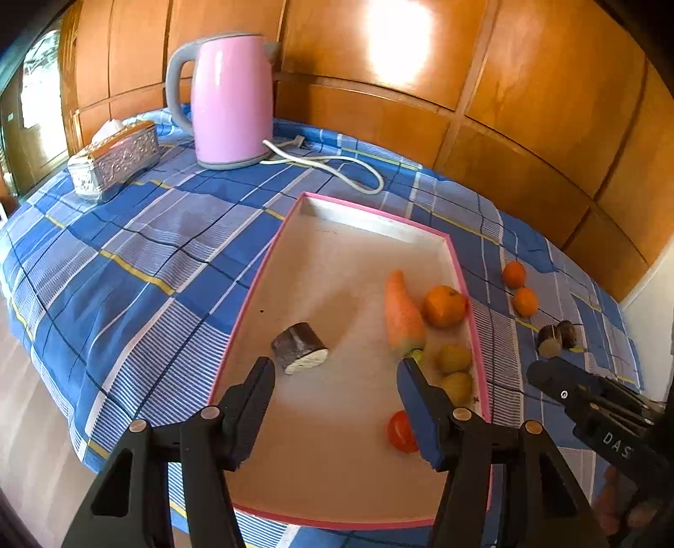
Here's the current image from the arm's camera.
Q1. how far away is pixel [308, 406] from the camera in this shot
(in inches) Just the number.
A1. 6.6

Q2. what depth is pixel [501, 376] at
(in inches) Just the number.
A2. 8.3

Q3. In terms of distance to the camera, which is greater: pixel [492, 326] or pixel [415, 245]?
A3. pixel [415, 245]

